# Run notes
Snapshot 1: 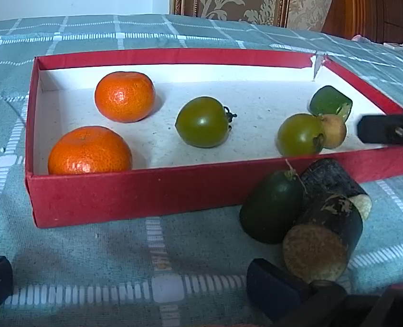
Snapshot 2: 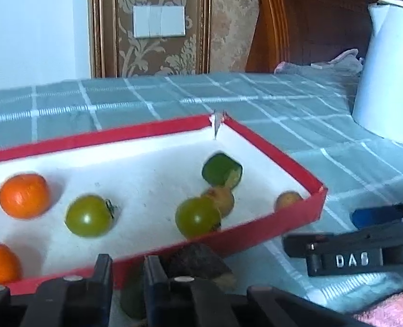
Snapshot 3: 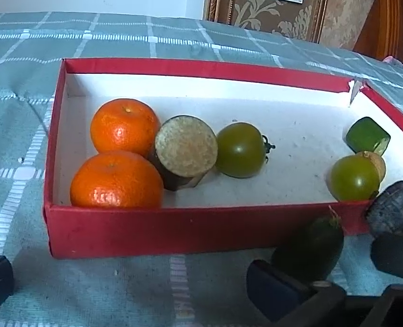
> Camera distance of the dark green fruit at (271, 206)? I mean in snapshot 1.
About 17.4 centimeters.
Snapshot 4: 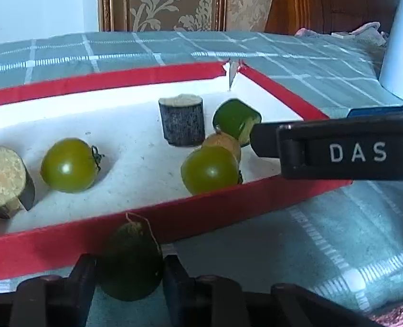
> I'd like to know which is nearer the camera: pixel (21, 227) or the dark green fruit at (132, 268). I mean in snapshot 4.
The dark green fruit at (132, 268).
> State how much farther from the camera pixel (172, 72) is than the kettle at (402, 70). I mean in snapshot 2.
About 54.4 centimeters.
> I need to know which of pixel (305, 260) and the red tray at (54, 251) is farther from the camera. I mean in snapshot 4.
Pixel (305, 260).
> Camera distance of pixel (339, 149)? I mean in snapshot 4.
About 11.7 centimeters.
